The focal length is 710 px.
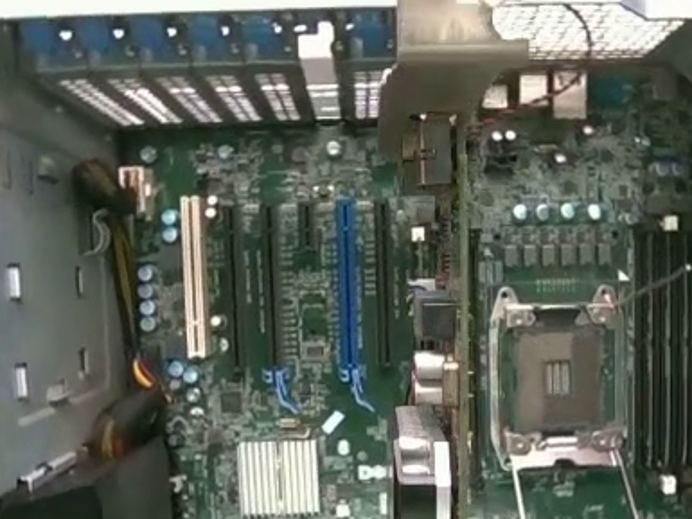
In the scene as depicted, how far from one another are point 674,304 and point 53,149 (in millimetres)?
326

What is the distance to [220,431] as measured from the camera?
393mm

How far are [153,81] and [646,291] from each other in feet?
0.829

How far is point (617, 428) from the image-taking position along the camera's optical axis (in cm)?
38.5

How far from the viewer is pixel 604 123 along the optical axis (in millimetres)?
394

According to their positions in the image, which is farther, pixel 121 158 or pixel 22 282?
pixel 121 158

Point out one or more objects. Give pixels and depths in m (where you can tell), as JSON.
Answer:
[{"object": "gpu", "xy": [428, 489]}, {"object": "motherboard", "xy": [284, 345], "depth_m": 0.394}]

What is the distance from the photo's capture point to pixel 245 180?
1.312 feet

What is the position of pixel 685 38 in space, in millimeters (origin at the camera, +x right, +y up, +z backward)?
(151, 98, -316)

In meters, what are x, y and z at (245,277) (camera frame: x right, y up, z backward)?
(-0.055, -0.011, -0.396)

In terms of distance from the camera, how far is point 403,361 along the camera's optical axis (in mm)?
390

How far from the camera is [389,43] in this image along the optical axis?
287mm

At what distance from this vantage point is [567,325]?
1.274 ft

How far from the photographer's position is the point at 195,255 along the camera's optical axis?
1.270 ft

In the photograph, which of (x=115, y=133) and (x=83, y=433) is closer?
(x=83, y=433)

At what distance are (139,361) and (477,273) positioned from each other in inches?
7.35

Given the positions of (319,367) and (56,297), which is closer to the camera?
(56,297)

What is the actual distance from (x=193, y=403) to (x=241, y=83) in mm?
178
